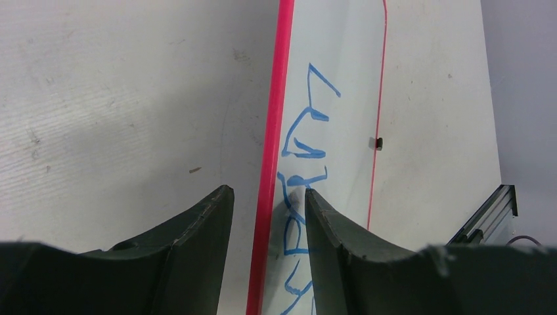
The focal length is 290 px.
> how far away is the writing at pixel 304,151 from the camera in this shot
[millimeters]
163mm
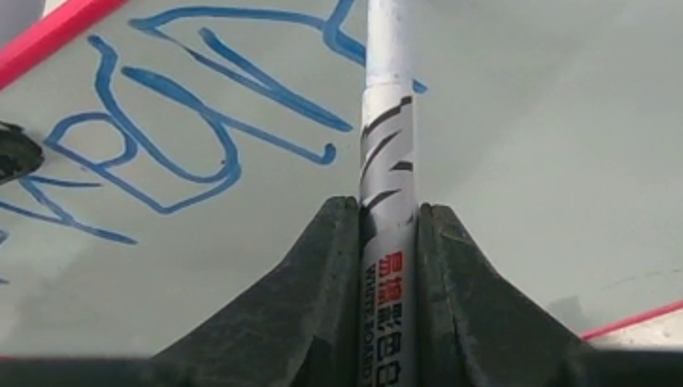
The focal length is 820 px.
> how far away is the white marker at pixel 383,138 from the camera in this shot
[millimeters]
141mm
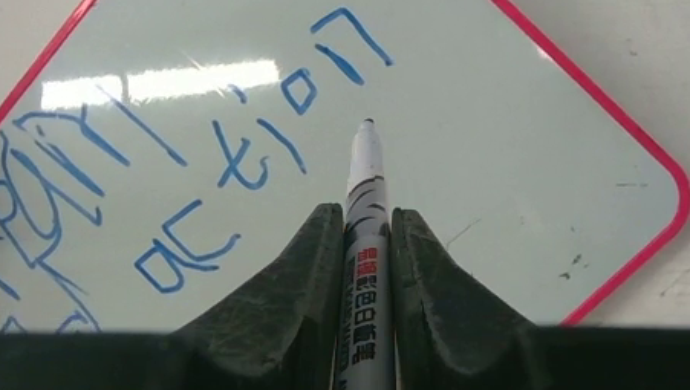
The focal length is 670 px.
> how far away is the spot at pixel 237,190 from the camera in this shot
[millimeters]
346mm
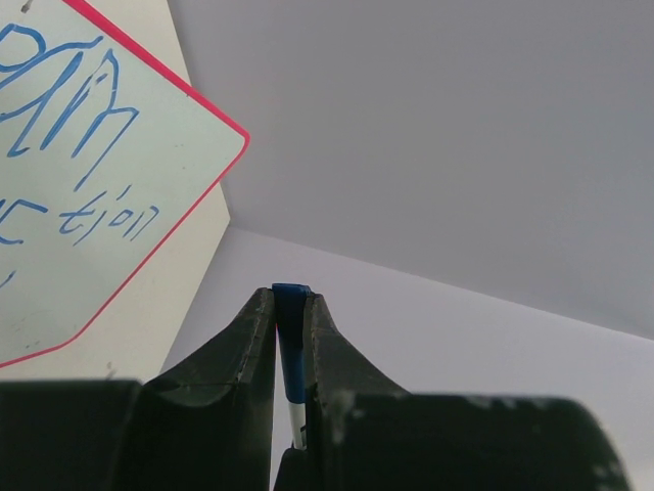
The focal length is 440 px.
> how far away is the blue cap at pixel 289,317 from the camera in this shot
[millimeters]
135mm
